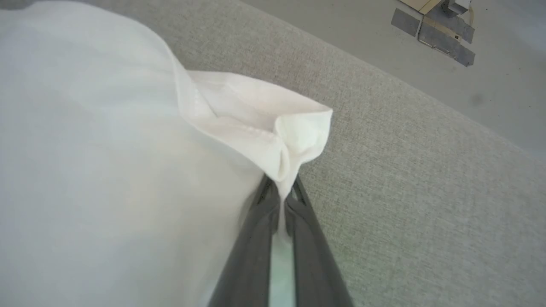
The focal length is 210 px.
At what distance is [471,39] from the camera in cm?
52.5

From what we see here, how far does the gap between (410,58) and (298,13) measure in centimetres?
29.5

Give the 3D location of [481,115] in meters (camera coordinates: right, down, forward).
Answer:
(0.528, -0.093, 0.510)

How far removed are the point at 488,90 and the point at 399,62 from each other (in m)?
0.27

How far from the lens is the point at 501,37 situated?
0.54 m

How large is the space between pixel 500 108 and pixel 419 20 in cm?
31.5

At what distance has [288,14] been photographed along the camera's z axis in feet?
1.60

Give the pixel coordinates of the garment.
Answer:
[106,170]

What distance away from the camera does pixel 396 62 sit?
19.67 inches

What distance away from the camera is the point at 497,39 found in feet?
1.75

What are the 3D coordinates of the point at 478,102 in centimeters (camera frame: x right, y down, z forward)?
(52.4, -12.7, 51.4)

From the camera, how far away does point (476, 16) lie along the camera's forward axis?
1.736 ft

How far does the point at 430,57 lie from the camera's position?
51.0 centimetres

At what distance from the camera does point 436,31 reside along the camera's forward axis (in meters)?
0.52

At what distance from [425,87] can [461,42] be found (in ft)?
0.57
